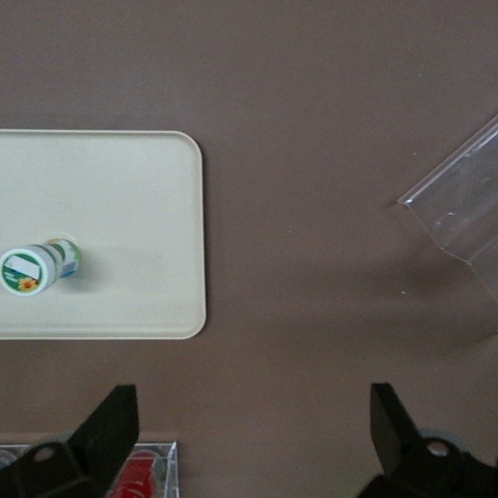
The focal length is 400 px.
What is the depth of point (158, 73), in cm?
48.3
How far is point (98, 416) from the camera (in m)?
0.12
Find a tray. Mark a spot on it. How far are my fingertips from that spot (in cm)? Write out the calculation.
Where the fingertips would meet: at (255, 387), depth ≈ 15.5 cm
Tray: at (142, 229), depth ≈ 51.4 cm
Forward = object depth - fingertip depth = 51.4 - 15.5 = 35.9 cm
Right of the fingertips ≈ -16.8 cm
Down from the fingertips ≈ -7.9 cm
Straight-line distance = √(forward² + right² + down²) = √(35.9² + (-16.8)² + (-7.9)²) = 40.4 cm
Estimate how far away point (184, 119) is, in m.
0.49
